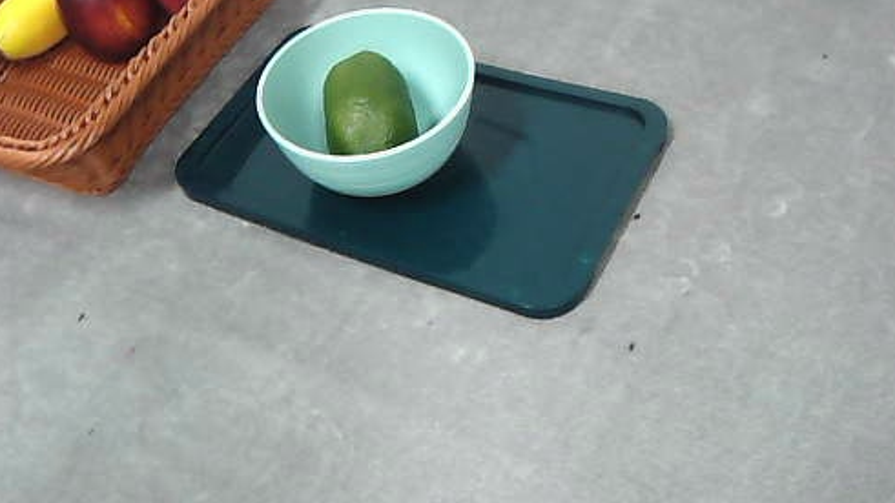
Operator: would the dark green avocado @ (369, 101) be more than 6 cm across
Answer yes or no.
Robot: No
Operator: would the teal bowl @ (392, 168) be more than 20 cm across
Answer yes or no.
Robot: No
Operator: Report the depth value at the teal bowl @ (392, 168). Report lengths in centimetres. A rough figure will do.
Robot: ~43 cm
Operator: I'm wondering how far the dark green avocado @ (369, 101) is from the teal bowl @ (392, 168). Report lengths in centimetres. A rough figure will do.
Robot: ~4 cm
